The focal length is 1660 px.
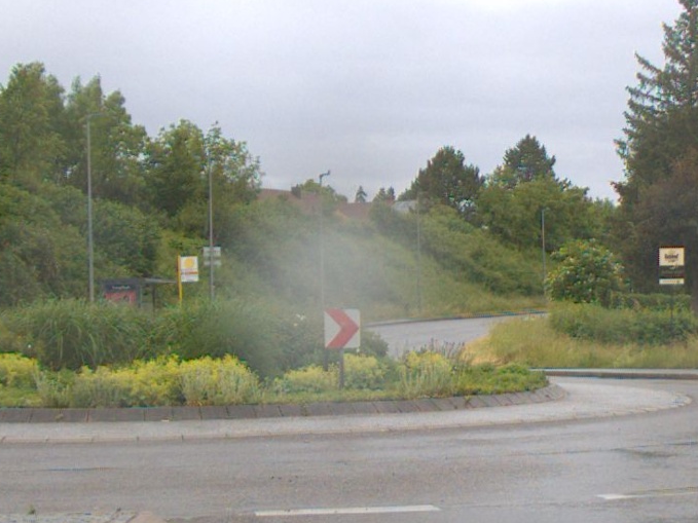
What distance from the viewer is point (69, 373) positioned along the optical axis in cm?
2442

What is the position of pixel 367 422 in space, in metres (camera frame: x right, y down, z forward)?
(0.23, 1.85, 19.84)

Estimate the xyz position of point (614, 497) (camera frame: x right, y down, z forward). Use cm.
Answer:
(216, 184, 1335)

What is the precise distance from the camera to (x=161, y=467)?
622 inches

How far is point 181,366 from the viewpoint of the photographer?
873 inches

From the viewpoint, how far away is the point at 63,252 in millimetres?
65840

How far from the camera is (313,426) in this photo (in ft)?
63.5

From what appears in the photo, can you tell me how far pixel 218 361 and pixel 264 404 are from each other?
1804 mm

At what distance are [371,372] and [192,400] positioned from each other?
337cm

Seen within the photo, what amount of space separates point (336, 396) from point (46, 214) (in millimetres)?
47542

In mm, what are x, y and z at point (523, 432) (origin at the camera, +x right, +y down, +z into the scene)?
(2013, 1875, 19034)

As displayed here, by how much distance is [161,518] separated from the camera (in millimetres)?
11558

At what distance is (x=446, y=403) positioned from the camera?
2248 cm

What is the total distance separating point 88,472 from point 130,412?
5.09 meters

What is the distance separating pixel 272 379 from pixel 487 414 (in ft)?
10.6

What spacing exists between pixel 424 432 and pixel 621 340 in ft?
92.1

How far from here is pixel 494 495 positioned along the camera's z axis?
13.5 m

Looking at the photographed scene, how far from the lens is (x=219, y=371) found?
2246 centimetres
